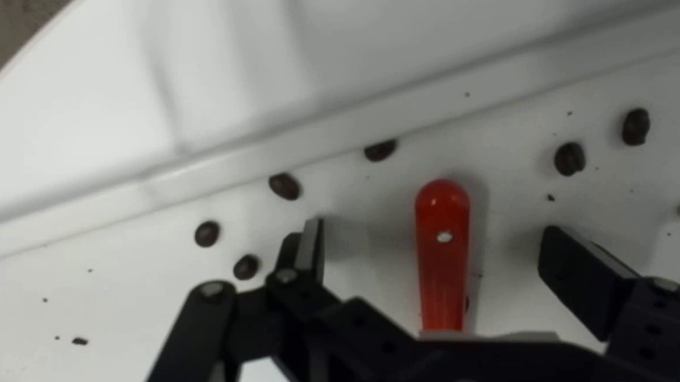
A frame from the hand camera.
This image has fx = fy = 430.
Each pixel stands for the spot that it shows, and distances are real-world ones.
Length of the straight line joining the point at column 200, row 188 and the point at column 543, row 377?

10.1 cm

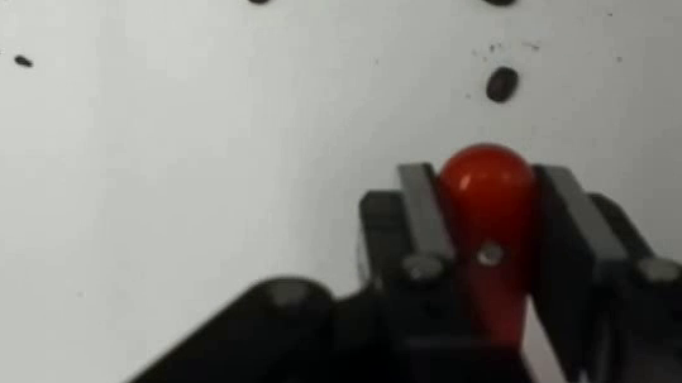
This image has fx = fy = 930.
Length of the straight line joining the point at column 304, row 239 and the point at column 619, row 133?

10.8 cm

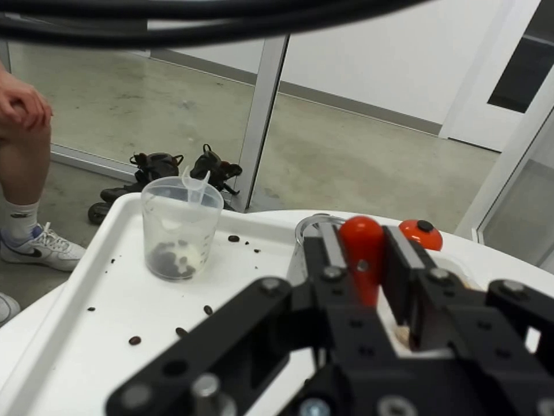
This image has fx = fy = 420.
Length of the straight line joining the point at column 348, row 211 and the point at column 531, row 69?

202.6 cm

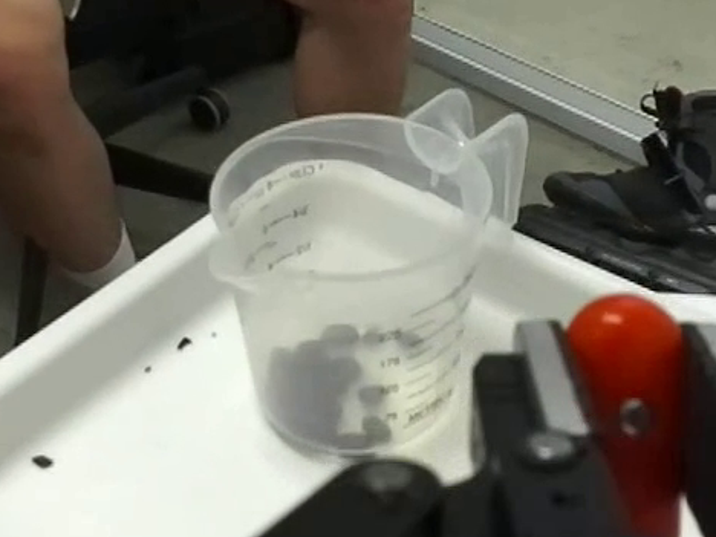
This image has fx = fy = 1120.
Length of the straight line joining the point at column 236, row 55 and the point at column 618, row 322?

170.8 cm

